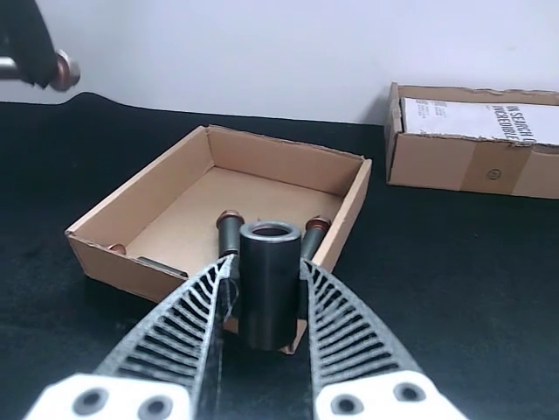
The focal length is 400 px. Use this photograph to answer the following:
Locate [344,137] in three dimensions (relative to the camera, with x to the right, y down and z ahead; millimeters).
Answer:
(73, -70, 421)

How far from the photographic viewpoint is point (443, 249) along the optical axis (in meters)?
0.285

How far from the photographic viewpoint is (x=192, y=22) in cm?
40.4

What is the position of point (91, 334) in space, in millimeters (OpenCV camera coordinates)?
(-110, 78, 238)

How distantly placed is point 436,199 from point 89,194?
29.7 centimetres

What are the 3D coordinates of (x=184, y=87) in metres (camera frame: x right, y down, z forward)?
(-0.104, -0.132, 0.451)

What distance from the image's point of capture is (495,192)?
33.0 cm

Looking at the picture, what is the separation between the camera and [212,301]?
4.23 inches

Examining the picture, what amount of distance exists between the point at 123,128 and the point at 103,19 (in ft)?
0.367

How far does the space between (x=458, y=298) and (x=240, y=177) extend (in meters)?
0.202

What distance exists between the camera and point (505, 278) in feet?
0.859

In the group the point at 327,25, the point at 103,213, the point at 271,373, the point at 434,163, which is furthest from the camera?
the point at 327,25

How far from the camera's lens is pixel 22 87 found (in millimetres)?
485

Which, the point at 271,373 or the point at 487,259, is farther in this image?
the point at 487,259

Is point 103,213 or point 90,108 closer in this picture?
point 103,213

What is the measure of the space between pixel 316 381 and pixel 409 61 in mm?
380

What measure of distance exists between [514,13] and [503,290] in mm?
256

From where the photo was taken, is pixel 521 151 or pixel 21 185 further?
pixel 21 185

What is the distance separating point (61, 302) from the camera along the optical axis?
0.840 ft

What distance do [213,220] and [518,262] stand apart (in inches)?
8.73

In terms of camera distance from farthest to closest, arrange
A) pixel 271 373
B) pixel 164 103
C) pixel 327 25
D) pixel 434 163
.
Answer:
pixel 164 103 → pixel 327 25 → pixel 434 163 → pixel 271 373

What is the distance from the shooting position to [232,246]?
26.3cm

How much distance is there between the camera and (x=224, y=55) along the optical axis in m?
0.420
